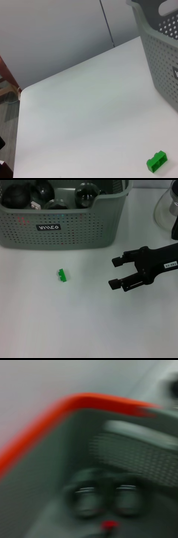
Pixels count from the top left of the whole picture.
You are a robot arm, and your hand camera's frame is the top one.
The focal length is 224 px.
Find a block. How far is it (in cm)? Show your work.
Location: (157, 161)
Endpoints: (148, 168), (165, 152)
Size in the image = √((165 - 148)² + (168 - 152)²) = 23 px
Actual size ≈ 3.4 cm
Distance = focal length × actual size / size in the image = 224 × 3.4 / 23 = 33.1 cm
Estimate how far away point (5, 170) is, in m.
0.78
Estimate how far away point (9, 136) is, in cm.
181.5
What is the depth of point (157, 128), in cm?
39.7
